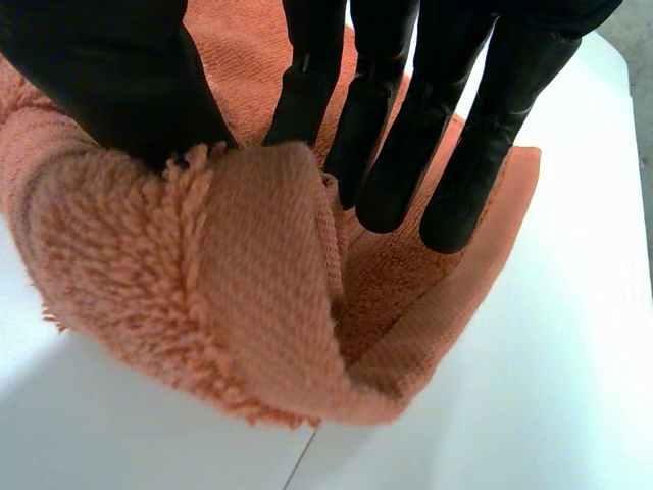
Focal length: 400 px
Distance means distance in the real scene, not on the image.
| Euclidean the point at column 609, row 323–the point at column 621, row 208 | 0.108 m |
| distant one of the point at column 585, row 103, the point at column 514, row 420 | the point at column 585, row 103 |
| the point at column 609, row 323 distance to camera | 0.190 m |
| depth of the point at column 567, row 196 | 0.239 m |
